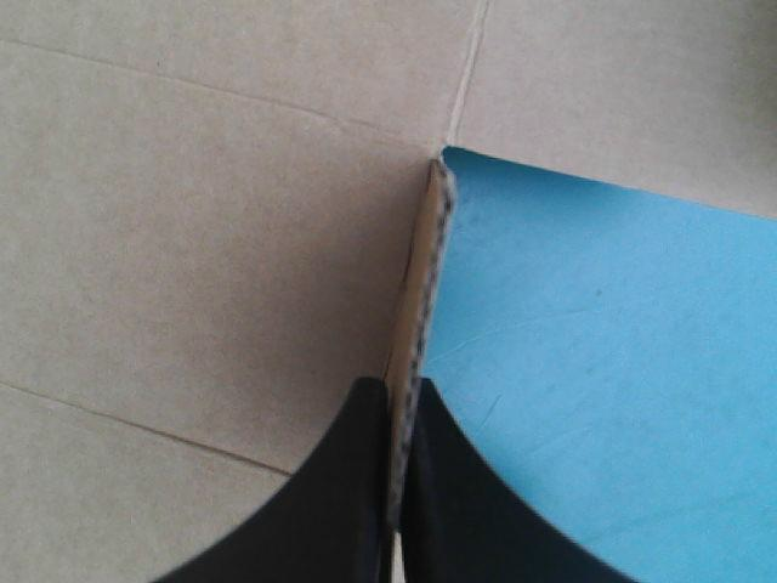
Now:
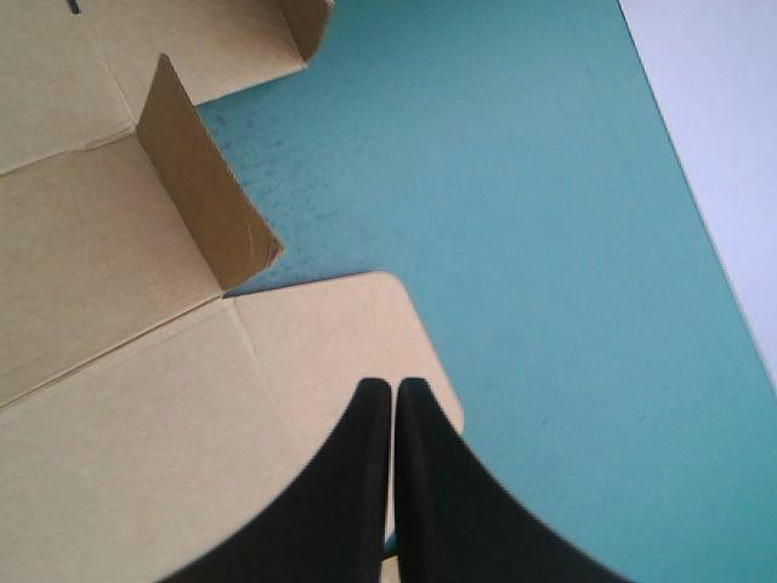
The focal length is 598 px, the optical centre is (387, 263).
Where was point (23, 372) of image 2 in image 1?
[32, 235]
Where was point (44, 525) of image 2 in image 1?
[93, 441]
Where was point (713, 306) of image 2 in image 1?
out of view
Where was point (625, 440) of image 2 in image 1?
out of view
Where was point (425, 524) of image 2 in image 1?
on the gripper
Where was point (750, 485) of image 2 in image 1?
out of view
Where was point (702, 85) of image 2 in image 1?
out of view
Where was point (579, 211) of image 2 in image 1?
out of view
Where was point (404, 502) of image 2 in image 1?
on the gripper
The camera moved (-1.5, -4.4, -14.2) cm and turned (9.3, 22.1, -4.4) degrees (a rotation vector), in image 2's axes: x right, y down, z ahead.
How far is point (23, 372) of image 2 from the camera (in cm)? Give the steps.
Same point in image 1: (32, 235)
Lens distortion: small
With the camera's turn undone = (32, 235) rotated by (-9.3, -22.1, 4.4) degrees = (-401, 292)
Parallax in x = -401 - 23 = -424 px
Pixels from centre = -401 - 387 = -788 px
Depth = (focal length × move right - pixels from centre × move ahead) / parallax = (598 × (-1.5) - (-788) × (-14.2)) / (-424) = (-897 - 11189.6) / (-424) = -12086.6 / (-424) = 28.5 cm
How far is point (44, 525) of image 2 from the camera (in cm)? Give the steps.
Same point in image 1: (93, 441)
Lens distortion: small
With the camera's turn undone = (93, 441) rotated by (-9.3, -22.1, 4.4) degrees = (-357, 600)
Parallax in x = -357 - 44 = -401 px
Pixels from centre = -357 - 387 = -744 px
Depth = (focal length × move right - pixels from centre × move ahead) / parallax = (598 × (-1.5) - (-744) × (-14.2)) / (-401) = (-897 - 10564.8) / (-401) = -11461.8 / (-401) = 28.6 cm
